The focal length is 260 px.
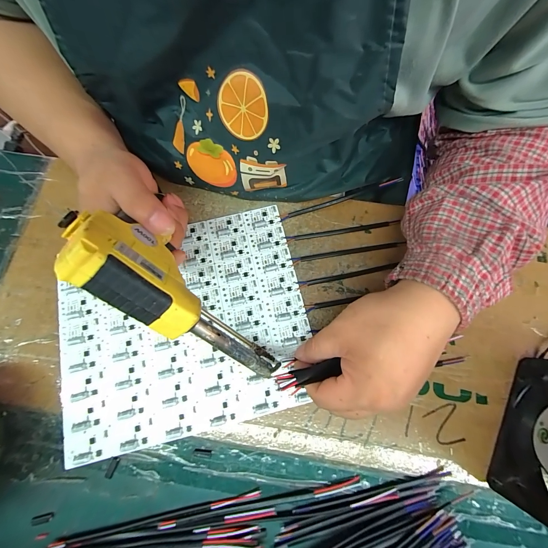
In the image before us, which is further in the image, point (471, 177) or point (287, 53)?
point (471, 177)

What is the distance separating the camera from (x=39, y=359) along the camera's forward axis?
248 mm

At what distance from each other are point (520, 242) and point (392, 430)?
187mm

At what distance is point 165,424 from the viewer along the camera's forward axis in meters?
0.234

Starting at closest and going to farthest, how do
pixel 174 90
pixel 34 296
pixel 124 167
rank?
pixel 124 167 → pixel 174 90 → pixel 34 296

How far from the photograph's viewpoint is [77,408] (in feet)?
0.773

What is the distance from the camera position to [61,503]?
0.731 ft

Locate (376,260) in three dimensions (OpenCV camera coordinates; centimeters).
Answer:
(10.9, -1.5, 27.3)

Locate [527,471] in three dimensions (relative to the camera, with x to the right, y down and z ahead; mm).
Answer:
(212, 165, 215)

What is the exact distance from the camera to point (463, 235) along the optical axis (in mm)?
189

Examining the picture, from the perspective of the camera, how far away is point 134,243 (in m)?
0.169

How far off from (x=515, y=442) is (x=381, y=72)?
1.041 ft

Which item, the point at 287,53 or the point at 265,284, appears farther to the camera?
the point at 265,284

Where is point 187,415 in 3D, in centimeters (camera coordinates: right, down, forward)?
(-7.9, 13.0, 23.6)

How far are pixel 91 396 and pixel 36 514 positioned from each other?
99mm

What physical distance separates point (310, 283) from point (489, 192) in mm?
161

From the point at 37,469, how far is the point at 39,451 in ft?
0.044

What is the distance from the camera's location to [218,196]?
0.293 metres

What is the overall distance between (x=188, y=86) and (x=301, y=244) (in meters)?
0.171

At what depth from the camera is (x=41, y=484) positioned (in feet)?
0.738

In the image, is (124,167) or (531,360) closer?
(124,167)

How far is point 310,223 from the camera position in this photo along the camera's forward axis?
28.6 cm

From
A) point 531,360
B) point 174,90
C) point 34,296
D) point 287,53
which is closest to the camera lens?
point 287,53
